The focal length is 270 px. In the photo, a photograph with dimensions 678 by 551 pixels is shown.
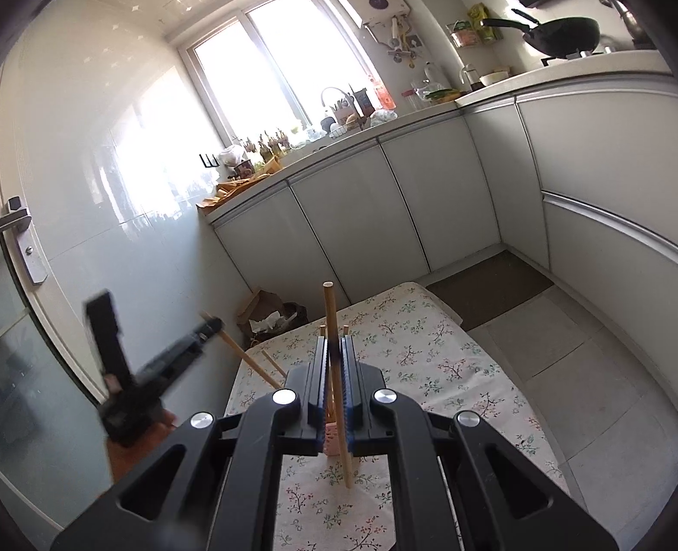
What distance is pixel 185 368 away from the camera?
179 mm

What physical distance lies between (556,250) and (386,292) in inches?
24.75

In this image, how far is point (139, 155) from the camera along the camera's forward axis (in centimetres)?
71.3

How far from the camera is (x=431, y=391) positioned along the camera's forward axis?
421 millimetres

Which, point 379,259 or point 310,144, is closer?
point 379,259

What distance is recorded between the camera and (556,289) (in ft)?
2.565

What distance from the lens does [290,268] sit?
1153 millimetres

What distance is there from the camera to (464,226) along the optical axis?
1083 millimetres

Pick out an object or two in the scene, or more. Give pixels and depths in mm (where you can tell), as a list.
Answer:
- brown mat [487, 292]: 1002 mm
- floral tablecloth [426, 365]: 474 mm
- pink basket [331, 439]

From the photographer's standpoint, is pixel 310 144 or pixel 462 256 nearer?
pixel 462 256

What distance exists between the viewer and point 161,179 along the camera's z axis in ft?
2.692

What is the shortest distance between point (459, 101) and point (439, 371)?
98.3cm

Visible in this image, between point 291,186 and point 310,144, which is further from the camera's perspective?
point 310,144

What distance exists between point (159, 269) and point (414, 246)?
98.5 centimetres

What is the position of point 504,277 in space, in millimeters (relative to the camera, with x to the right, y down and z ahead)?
(730, 3, 1017)

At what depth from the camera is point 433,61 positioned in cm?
111.3

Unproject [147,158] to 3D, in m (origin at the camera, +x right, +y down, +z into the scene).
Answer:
(-0.735, -0.458, 0.757)

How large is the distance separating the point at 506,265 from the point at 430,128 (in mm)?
702
